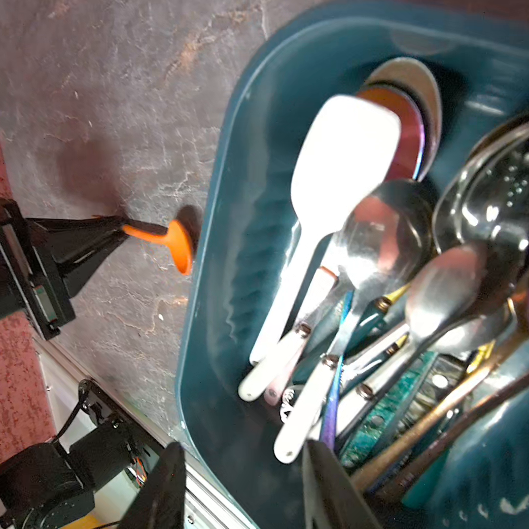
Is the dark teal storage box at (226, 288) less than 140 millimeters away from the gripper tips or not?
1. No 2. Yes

2

